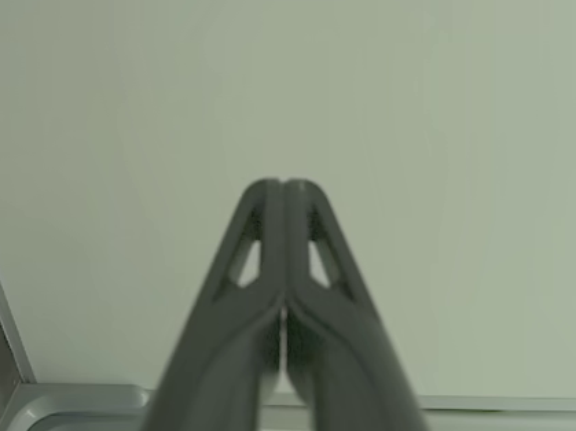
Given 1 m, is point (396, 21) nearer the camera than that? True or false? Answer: True.
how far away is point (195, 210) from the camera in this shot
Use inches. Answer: I'd say 29.5 in.
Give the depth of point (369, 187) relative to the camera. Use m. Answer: The depth is 0.709 m.
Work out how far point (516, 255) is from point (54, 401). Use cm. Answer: Somewhere around 64.5 cm.
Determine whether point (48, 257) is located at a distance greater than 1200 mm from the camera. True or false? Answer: False.
